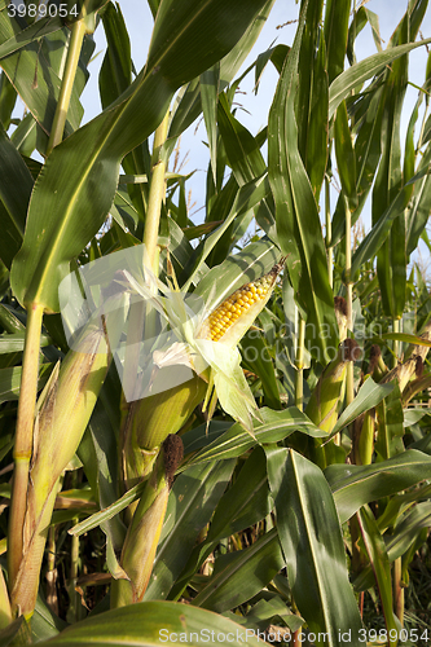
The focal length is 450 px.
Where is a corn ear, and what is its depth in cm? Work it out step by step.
Position in the image: (146, 527)
Edges: (121, 606), (175, 435)
Size in pixels = √((175 - 121)² + (606 - 435)²) = 179 px
Real size ≈ 19.0 cm
Distance = focal length · real size / size in pixels = 450 · 19.0 / 179 = 47.8 cm
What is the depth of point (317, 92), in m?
0.637
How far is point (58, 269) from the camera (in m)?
0.490
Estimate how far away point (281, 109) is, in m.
0.571
